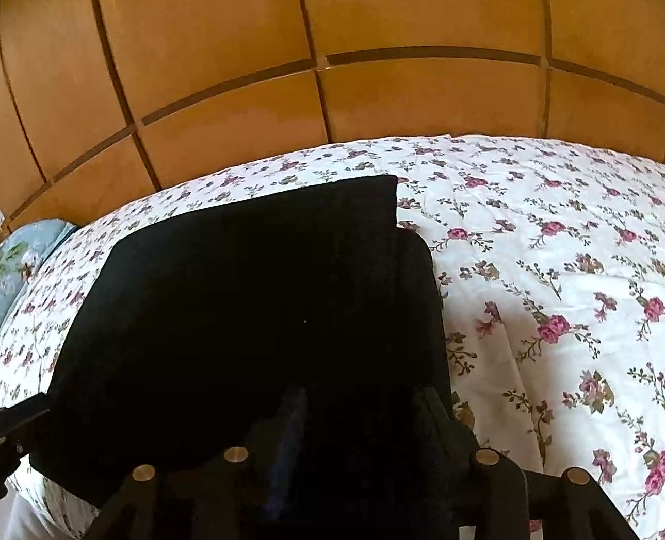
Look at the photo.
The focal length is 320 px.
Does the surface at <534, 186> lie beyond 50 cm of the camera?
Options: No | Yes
No
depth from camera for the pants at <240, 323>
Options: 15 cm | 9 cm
15 cm
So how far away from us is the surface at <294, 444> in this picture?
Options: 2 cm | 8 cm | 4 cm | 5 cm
8 cm
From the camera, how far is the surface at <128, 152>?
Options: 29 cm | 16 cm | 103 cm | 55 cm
55 cm
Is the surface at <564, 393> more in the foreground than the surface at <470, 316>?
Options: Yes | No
Yes
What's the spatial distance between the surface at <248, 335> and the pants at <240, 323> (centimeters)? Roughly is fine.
1 cm
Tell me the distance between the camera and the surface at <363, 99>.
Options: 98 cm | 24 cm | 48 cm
48 cm
